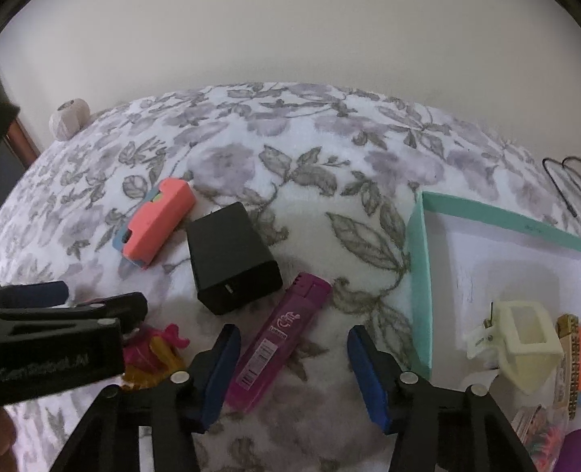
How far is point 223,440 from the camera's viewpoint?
0.091m

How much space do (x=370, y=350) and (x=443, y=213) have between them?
108 mm

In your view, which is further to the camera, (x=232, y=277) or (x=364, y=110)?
(x=364, y=110)

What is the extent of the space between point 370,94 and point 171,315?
1.101ft

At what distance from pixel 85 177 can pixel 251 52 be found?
0.305 m

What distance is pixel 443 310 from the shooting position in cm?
12.0

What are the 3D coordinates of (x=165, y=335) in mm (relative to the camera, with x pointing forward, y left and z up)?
(112, 67, -51)

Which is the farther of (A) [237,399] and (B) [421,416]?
(A) [237,399]

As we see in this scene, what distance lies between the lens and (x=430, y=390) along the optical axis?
0.185 ft

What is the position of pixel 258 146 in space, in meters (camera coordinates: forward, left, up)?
(0.221, 0.030, 0.084)

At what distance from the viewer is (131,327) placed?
107 millimetres

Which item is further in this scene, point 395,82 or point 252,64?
point 252,64

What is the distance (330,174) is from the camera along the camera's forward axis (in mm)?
190

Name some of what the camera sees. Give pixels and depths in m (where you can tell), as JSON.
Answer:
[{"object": "coral-and-blue block", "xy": [156, 224], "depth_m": 0.154}, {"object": "magenta lighter", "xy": [282, 341], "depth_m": 0.112}, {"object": "black charger", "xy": [232, 258], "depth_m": 0.119}, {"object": "pup figurine", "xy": [153, 352], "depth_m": 0.104}, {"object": "cream clip", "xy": [518, 349]}, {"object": "teal box", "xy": [418, 286], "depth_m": 0.119}]

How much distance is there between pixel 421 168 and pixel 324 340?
6.48 inches

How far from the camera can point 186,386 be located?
0.064 metres

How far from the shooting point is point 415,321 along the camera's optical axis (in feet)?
0.381

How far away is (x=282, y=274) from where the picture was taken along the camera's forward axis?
14.4 centimetres
